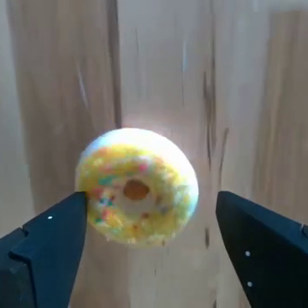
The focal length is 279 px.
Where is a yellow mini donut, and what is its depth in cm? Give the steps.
Location: (137, 197)
Edge pixels: (91, 142), (179, 230)
Apparent size = √((179 − 91)² + (230 − 142)²) = 124 px
True size ≈ 5.0 cm
Distance from the camera = focal length × true size / apparent size = 279 × 5.0 / 124 = 11.2 cm
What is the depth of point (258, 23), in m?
0.10
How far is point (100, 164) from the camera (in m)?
0.11
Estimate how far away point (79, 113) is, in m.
0.12
